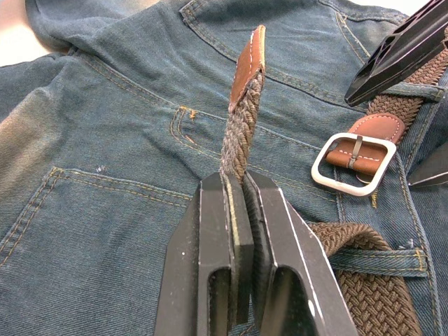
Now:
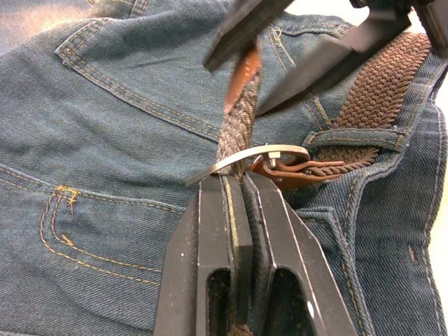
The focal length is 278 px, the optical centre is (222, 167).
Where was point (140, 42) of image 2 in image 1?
[238, 12]
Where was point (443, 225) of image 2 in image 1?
out of view
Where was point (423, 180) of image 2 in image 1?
out of view
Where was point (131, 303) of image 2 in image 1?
hidden
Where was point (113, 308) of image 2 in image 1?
hidden
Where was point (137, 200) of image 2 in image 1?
hidden
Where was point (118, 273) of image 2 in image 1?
hidden
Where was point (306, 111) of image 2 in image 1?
hidden
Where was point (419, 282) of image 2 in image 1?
out of view
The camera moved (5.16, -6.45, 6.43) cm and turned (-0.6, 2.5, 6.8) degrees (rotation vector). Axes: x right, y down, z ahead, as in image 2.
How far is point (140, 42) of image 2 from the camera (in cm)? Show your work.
Match in image 1: (238, 12)
Lens distortion: small
With the camera's turn undone = (238, 12) rotated by (0.6, -2.5, -6.8) degrees = (207, 8)
Disparity in x = 207 - 140 = 67 px
Pixels from centre = 207 - 222 = -15 px
Depth = (focal length × move right - pixels from centre × move ahead) / disparity = (278 × 5.16 - (-15) × 6.43) / 67 = (1434.48 - (-96.45)) / 67 = 1530.93 / 67 = 22.8 cm
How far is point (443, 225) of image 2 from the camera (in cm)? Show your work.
Match in image 1: out of view, so can't triangulate
Depth ≈ 16.7 cm
